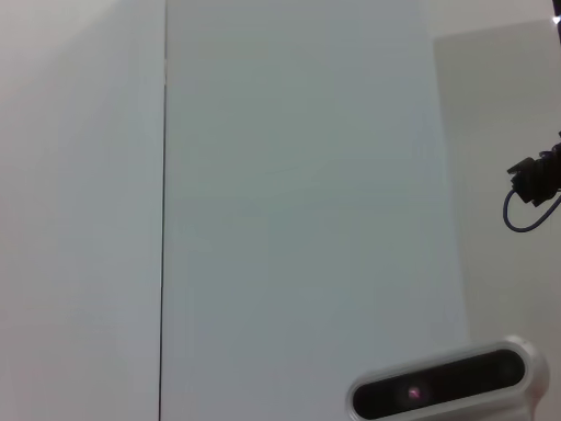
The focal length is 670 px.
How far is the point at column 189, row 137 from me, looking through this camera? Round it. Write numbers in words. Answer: ninety-two centimetres
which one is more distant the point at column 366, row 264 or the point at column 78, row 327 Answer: the point at column 366, row 264
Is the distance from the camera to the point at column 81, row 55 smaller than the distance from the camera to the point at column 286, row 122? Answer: yes
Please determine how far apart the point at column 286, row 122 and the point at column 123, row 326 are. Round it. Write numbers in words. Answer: thirty-five centimetres
